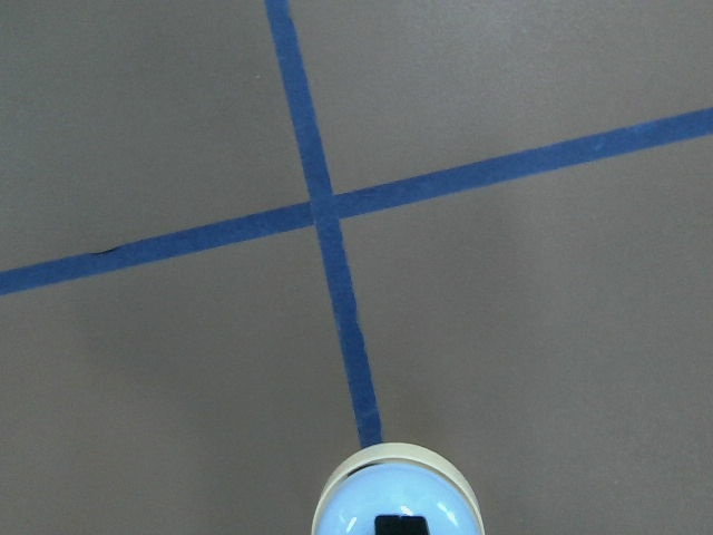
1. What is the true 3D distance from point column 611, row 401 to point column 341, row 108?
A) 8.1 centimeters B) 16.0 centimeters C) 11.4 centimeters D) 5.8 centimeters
B
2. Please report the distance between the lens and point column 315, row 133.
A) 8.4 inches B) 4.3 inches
A
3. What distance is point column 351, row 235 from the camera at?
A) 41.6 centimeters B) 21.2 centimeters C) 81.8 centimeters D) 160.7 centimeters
B
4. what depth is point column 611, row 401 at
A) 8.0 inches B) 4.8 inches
A
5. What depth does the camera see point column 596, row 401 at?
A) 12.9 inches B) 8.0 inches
B
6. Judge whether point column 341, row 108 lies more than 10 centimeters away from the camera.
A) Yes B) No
A
